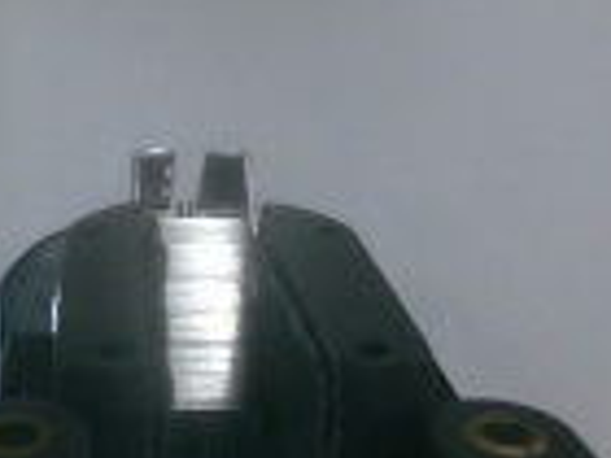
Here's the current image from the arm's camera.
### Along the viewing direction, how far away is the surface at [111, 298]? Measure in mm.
83 millimeters.

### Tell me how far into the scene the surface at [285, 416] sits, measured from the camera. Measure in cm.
About 8.3 centimeters from the camera.

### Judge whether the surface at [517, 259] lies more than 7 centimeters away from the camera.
yes

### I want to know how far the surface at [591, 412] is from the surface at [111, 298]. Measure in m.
I'd say 0.097 meters.

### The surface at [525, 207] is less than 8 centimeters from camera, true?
no

